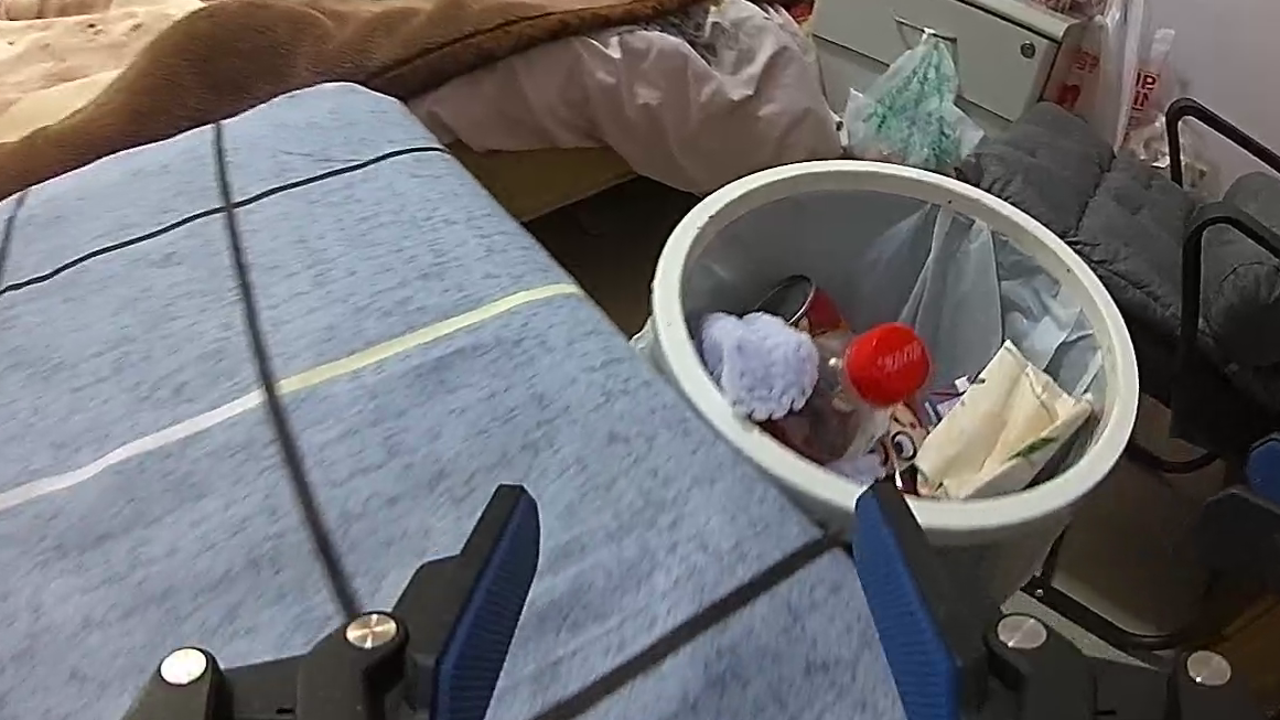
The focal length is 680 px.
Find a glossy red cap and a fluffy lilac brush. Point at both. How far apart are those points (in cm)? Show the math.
Glossy red cap: pixel (886, 361), depth ≈ 24.9 cm
Fluffy lilac brush: pixel (757, 364), depth ≈ 25.9 cm
Difference across the image ≈ 4.8 cm
Depth difference = 25.9 − 24.9 = 1.0 cm
Distance = √(difference across the image² + depth difference²) = √(4.8² + 1.0²) = 4.9 cm
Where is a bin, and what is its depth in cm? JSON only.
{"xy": [978, 513], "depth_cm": 22.8}
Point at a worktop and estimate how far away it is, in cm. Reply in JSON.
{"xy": [150, 425], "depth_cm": 19.8}
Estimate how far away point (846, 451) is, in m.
0.285
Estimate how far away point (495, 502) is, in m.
0.109
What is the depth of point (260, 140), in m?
0.361
